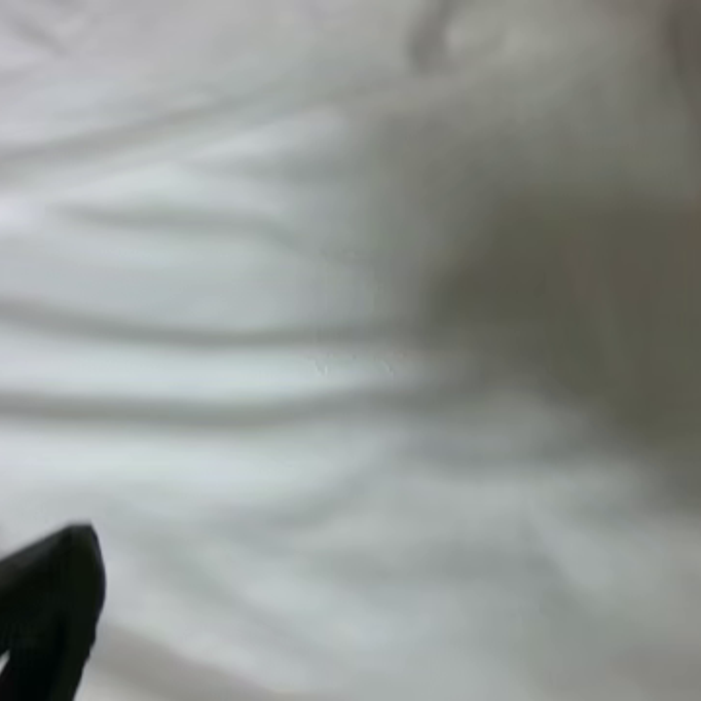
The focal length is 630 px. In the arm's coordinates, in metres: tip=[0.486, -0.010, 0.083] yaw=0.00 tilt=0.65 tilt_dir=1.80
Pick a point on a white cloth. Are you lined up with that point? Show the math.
White cloth: at (287, 289)
Where the gripper would land, going straight down: (467, 528)
Error right in the picture ≈ -0.060 m
Error up in the picture ≈ 0.076 m
Picture right, in the arm's axes = (cos(yaw), sin(yaw)) = (cos(0.00), sin(0.00)) = (1.000, 0.000)
Picture up, in the arm's axes = (-sin(yaw), cos(yaw)) = (0.000, 1.000)
Move = error right × picture right + error up × picture up = -0.060 × (1.000, 0.000) + 0.076 × (0.000, 1.000) = (-0.060, 0.076) m
New position = tip + move = (0.486, -0.010) + (-0.060, 0.076) = (0.426, 0.066) m
Length of the move = √((-0.060)² + 0.076²) = 0.097 m
Lined up (within 0.02 m)? 0.097 ≥ 0.02, so no
